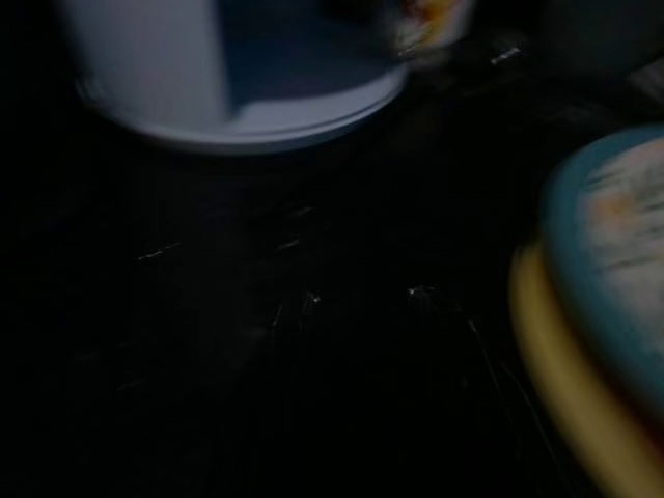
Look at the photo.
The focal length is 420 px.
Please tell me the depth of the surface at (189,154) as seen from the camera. roughly 25.5cm
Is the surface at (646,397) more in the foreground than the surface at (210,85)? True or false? true
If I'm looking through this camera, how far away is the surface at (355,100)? roughly 28.0cm
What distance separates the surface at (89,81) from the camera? roughly 28.3cm
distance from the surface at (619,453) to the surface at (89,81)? roughly 34.6cm
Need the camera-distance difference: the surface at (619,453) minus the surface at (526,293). roughly -4.7cm
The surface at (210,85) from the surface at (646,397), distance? roughly 23.3cm
